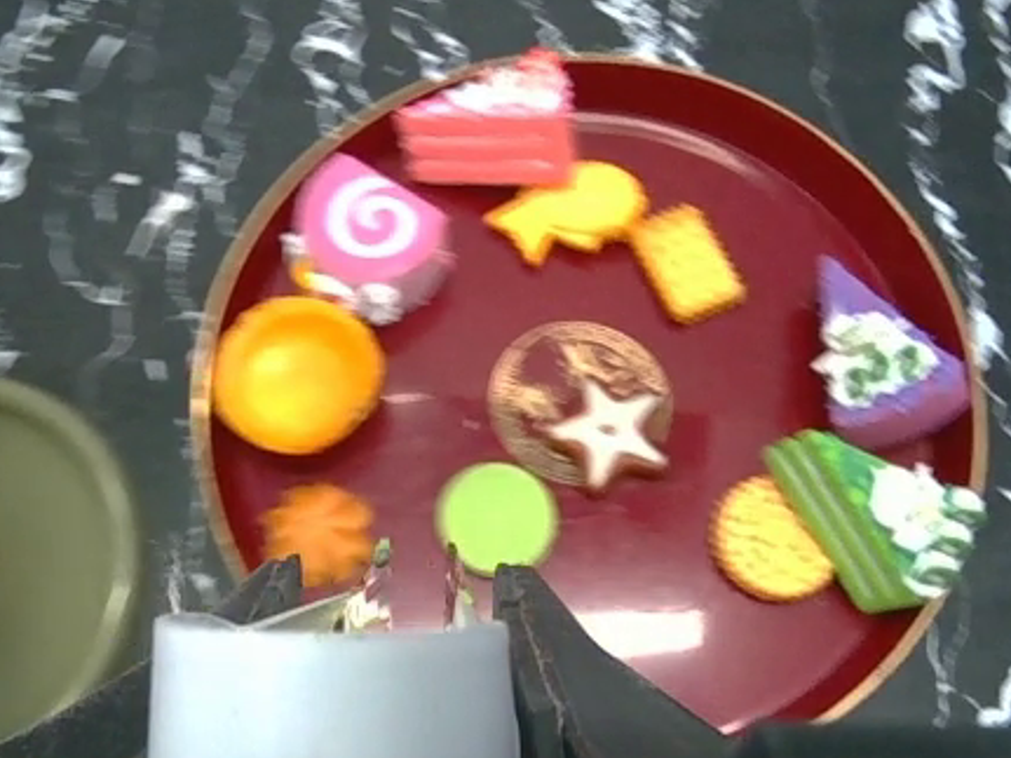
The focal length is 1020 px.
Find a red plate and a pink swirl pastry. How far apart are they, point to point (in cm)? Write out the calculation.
Red plate: at (754, 660), depth ≈ 38.2 cm
Pink swirl pastry: at (367, 221), depth ≈ 40.2 cm
Difference in the image plane ≈ 22.4 cm
Depth difference = 40.2 − 38.2 = 2.0 cm
Total distance = √(difference in the image plane² + depth difference²) = √(22.4² + 2.0²) = 22.5 cm
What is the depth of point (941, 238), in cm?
43.7
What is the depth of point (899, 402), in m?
0.370
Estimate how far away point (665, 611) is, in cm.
38.8
